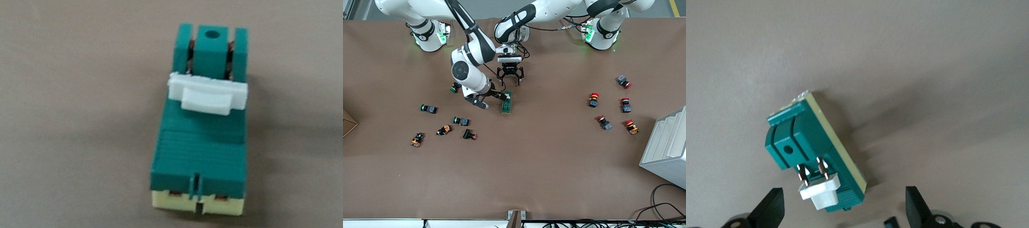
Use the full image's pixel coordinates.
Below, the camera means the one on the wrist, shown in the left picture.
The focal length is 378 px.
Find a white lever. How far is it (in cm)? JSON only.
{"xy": [208, 94], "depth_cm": 17.7}
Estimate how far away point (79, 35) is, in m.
0.300
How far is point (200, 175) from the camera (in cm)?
16.5
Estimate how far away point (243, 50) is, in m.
0.205
